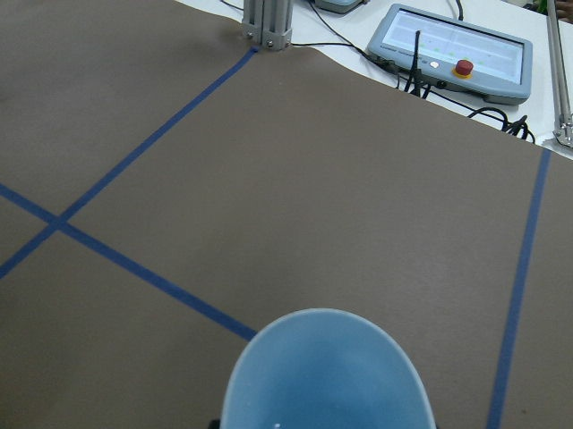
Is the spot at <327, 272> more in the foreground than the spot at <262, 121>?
Yep
